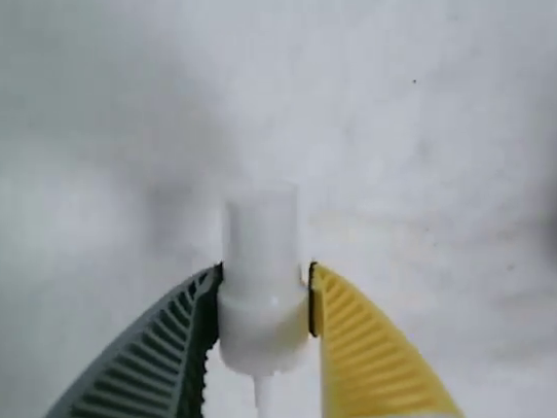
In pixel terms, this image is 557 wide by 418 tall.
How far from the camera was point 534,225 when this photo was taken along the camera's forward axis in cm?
15.9

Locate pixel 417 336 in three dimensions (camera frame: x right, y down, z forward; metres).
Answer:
(0.052, 0.047, 0.173)

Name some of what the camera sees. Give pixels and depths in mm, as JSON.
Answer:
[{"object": "counter", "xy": [438, 98], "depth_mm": 144}]

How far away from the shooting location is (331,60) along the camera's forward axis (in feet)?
0.460

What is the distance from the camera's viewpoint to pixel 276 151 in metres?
0.149

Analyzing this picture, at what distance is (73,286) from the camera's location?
0.540 ft

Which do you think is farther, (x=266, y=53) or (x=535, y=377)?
(x=535, y=377)

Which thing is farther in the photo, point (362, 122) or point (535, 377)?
point (535, 377)

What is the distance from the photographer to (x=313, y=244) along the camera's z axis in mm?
160

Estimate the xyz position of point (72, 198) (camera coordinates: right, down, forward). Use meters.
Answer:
(-0.068, -0.004, 0.154)

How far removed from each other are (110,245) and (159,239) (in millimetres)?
17

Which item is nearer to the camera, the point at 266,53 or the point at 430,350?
the point at 266,53

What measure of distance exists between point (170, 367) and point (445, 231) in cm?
10.6

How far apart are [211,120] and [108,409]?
0.090m

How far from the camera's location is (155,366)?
93 millimetres

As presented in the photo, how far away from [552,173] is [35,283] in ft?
0.589

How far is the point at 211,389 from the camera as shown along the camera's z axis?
0.180m

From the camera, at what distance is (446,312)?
170 mm
